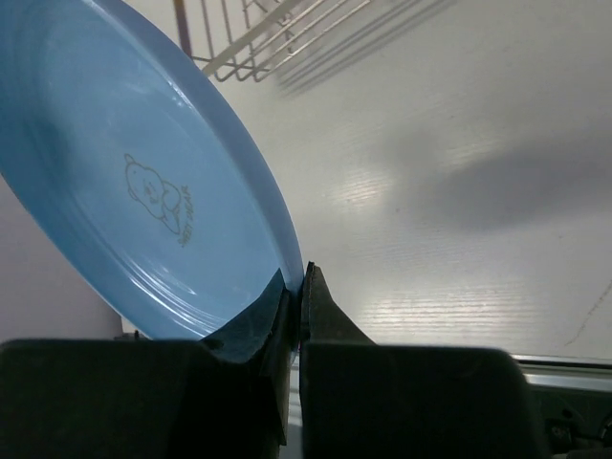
Question: Judging from the image, how far is the surface at (273, 219) from the surface at (177, 249)? (in mm) A rough figure will do. Use a full sentence.
Answer: Taking depth into account, the surface at (273, 219) and the surface at (177, 249) are 103 millimetres apart.

Question: So is the surface at (177, 249) further from the camera than 260 millimetres, would you say? Return a boolean.
Answer: false

Question: How far away does the surface at (524, 122) sit from the point where this was shot? (in mm) A rough figure will do. Use a full sentence.
Answer: The camera sees the surface at (524, 122) at a depth of 296 millimetres.

Question: Need the farther of the surface at (364, 192) and the surface at (232, 135) from the camera. Use a full sentence.
Answer: Ranking the surface at (364, 192) and the surface at (232, 135) by depth, the farther comes out as the surface at (364, 192).

Question: Distance between the surface at (313, 86) and the surface at (364, 192) please
(in mm) A rough figure will do. Use a full sentence.
Answer: The surface at (313, 86) and the surface at (364, 192) are 142 millimetres apart.

Question: Is the surface at (143, 194) nearer to the camera than the surface at (273, 219), or the other way round? Use a full sentence.
Answer: Checking the surface at (273, 219) against the surface at (143, 194), the one with less depth is the surface at (273, 219).

Question: How far back from the lens is the surface at (313, 86)? (in mm) A rough figure will do. Use a full sentence.
Answer: From where the picture was taken, the surface at (313, 86) is about 434 millimetres away.

